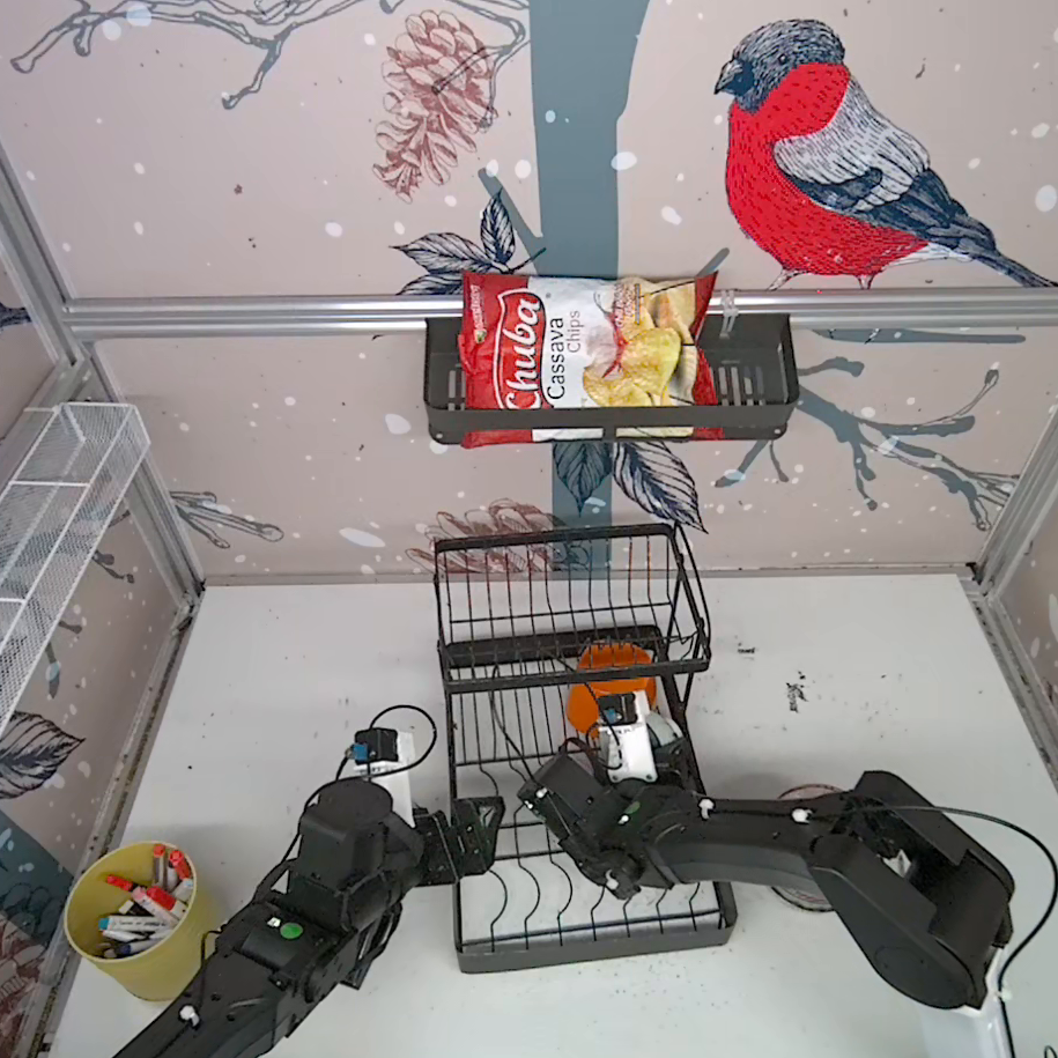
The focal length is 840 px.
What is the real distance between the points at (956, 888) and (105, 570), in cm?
102.2
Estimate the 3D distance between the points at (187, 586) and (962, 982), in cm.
112.1
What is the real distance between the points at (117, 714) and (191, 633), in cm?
14.7
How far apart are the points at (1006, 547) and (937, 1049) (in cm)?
85.7
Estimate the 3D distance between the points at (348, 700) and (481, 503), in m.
0.332
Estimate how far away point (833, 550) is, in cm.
125.8
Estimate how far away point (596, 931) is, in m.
0.872
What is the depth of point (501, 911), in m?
0.886
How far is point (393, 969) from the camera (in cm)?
87.1
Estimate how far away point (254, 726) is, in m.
1.076
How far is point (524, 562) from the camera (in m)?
1.273
